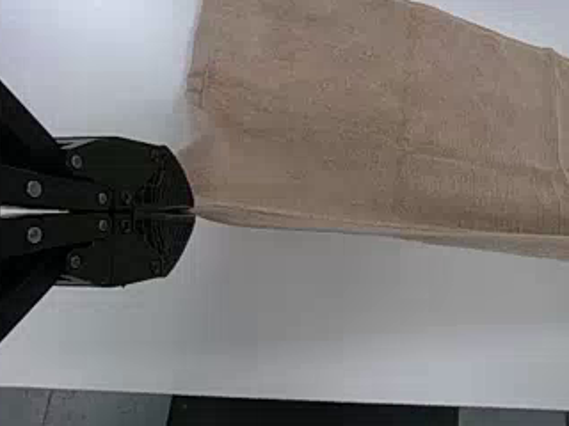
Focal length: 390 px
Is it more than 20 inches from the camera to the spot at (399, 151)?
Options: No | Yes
No
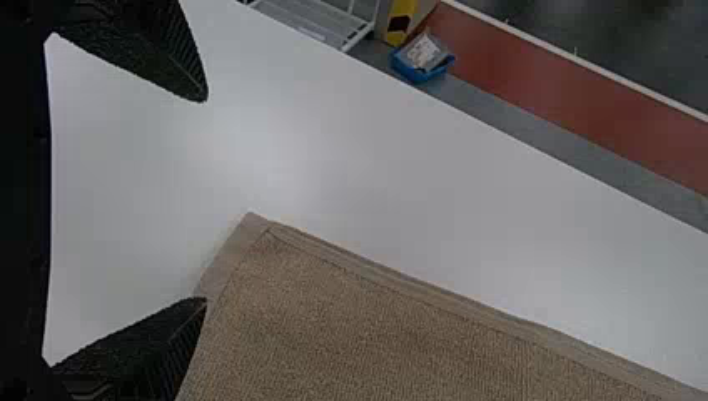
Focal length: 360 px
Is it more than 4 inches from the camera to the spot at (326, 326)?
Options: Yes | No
Yes
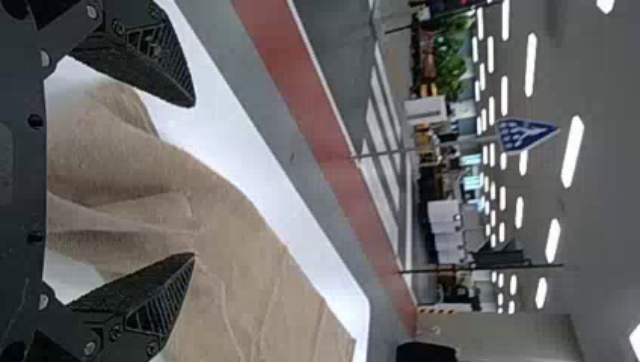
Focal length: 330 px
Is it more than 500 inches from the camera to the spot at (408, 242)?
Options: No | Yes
No
